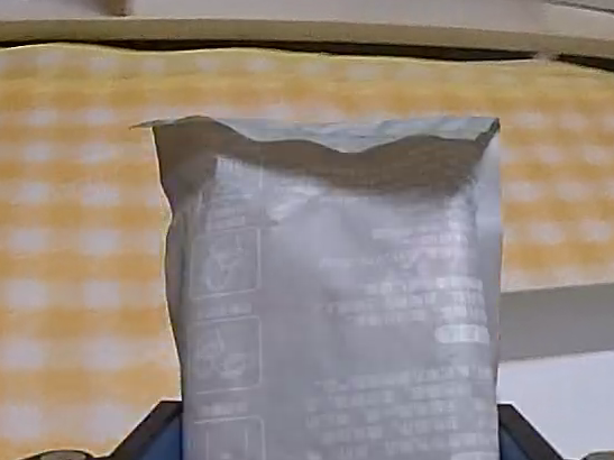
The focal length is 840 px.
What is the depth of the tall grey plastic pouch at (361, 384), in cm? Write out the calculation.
Physical size ≈ 4.9 cm
Endpoints: (181, 385), (496, 384)
Size in the image = √((496 − 181)² + (385 − 384)²) = 315 px
Distance from the camera = focal length × physical size ÷ size in the image = 840 × 4.9 ÷ 315 = 13.1 cm
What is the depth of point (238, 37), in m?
0.64
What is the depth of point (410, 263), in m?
0.13
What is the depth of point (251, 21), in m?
0.64
